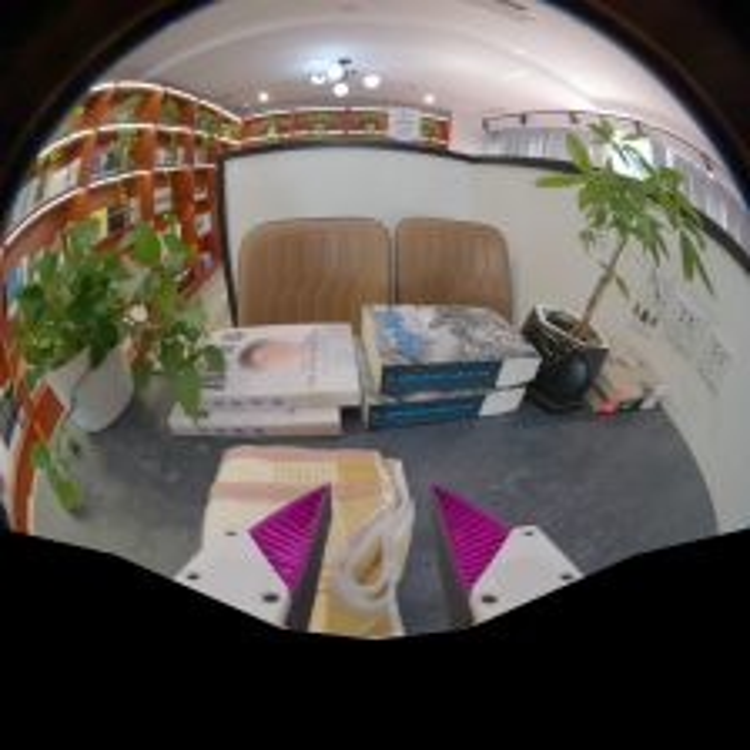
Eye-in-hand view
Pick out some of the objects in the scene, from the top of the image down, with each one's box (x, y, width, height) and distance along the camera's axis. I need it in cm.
- green potted plant: [422, 121, 17, 20]; 318.7 cm
- brown leather chair: [238, 218, 154, 113]; 74.0 cm
- brown leather chair: [395, 218, 117, 103]; 84.6 cm
- black plant pot: [522, 305, 87, 107]; 31.6 cm
- thick black book: [362, 305, 177, 90]; 31.7 cm
- white book: [201, 325, 161, 83]; 33.5 cm
- thick black book: [355, 338, 171, 91]; 31.4 cm
- white book: [167, 405, 175, 30]; 29.4 cm

